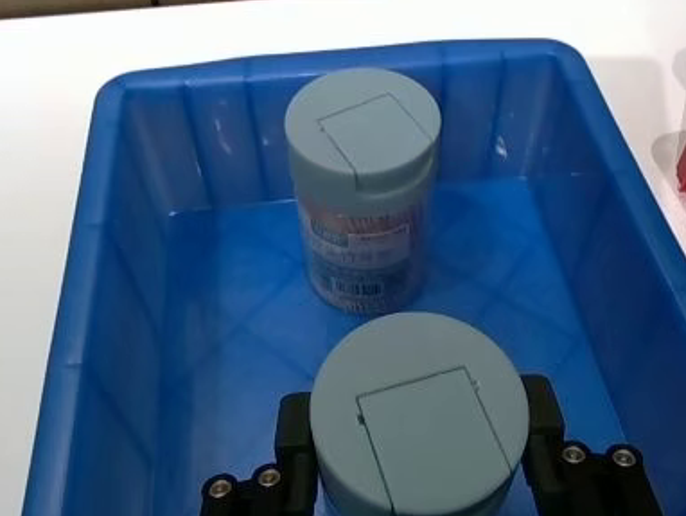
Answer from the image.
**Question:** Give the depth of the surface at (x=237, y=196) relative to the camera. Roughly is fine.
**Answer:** around 29 cm

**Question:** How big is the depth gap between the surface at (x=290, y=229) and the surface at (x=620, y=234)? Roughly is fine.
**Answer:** around 7 cm

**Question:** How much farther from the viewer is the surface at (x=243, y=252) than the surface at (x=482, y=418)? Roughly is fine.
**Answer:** around 12 cm

